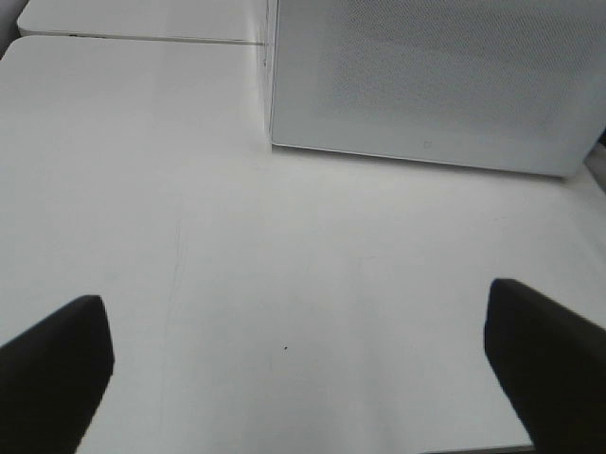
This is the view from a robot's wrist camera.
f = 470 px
The distance of the microwave door at pixel (x=426, y=77) from the surface at (x=53, y=241) is about 38.1 cm.
The estimated depth of the surface at (x=597, y=171) from the camera is 52.7 cm.
The camera sees the surface at (x=293, y=395) at a depth of 35.0 cm.
From the lens, the surface at (x=578, y=321) is about 9.5 cm away.
The microwave door at pixel (x=426, y=77) appears at a camera distance of 45.0 cm.
Comparing how far the surface at (x=53, y=241) and the surface at (x=164, y=66) are from the camera, the farther is the surface at (x=164, y=66).
The distance between the lens and the surface at (x=21, y=222) is 44.4 cm.
The surface at (x=572, y=52) sits 43.2 cm from the camera.
